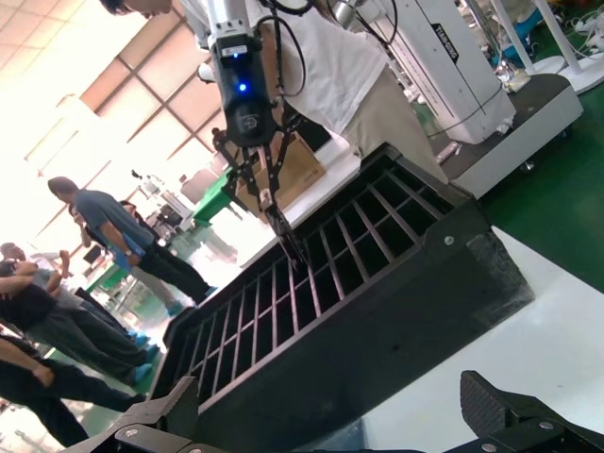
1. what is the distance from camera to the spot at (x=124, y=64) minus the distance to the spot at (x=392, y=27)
4.54 m.
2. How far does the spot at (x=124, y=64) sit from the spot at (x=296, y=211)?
6.09 m.
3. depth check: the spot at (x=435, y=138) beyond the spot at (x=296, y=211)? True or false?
True.
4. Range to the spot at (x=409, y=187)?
0.55 m.
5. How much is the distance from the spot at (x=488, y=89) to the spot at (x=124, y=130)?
6.15 m.
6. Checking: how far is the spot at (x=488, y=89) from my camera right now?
1.53 m.
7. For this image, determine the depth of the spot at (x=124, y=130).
6.27 m.
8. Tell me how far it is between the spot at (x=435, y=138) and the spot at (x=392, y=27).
0.77 m.
